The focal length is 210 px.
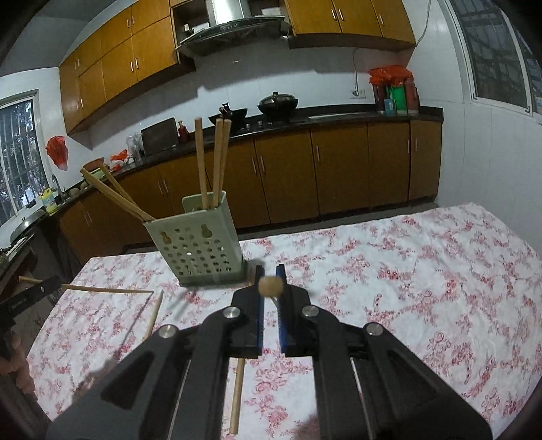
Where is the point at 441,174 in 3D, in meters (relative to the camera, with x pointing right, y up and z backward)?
(1.514, 0.407, -1.330)

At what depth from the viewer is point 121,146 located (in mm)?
1822

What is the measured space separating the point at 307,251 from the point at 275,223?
125.0 cm

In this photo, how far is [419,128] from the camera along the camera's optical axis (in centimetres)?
118.2

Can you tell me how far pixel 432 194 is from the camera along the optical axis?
4.756 feet

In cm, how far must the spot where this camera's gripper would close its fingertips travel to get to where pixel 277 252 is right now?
27.0

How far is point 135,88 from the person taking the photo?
131.6 cm

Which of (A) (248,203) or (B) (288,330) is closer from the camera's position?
(B) (288,330)

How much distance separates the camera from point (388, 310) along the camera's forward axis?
0.23 meters

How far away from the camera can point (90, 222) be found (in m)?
1.34

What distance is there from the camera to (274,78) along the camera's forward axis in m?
1.56

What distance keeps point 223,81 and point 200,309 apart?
1933 millimetres

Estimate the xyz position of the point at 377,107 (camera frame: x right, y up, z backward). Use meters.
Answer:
(1.015, 1.064, -1.550)

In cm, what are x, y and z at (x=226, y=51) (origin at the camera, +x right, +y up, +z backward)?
(-40.2, 156.1, -141.8)

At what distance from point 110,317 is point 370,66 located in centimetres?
240.5

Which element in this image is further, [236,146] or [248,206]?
[248,206]

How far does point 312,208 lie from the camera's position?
61.38 inches

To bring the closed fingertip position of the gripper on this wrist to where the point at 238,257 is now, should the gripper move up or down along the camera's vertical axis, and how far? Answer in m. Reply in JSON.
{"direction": "down", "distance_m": 0.024}

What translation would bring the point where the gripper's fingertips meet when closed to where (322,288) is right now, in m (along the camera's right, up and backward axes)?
(0.080, -0.067, -0.172)

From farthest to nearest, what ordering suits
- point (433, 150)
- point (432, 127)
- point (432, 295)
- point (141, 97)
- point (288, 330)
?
point (141, 97) > point (433, 150) > point (432, 127) > point (432, 295) > point (288, 330)

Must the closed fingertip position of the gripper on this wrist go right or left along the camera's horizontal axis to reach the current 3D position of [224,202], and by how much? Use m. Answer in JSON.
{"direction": "left", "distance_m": 0.067}

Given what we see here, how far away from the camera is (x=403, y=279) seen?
27.2 cm

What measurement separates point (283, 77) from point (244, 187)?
43.02 inches

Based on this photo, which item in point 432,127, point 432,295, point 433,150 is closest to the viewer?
point 432,295

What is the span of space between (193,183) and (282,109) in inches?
33.96

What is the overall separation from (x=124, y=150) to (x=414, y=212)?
9.807 ft

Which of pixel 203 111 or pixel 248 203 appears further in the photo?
pixel 203 111
